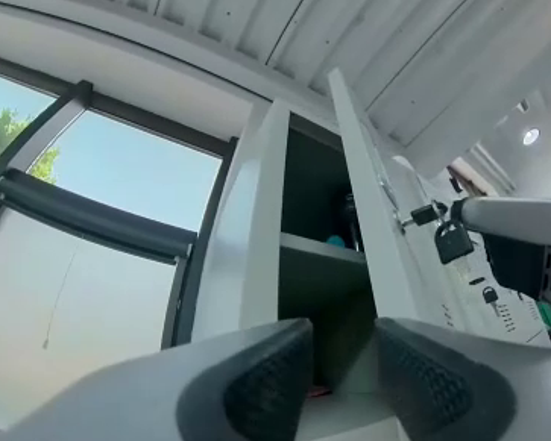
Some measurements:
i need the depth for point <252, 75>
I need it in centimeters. 109.2
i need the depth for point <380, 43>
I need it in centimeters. 99.5
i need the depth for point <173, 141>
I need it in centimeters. 119.8
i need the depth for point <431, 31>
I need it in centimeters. 85.2
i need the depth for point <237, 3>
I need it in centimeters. 94.4
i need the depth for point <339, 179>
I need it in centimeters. 46.0
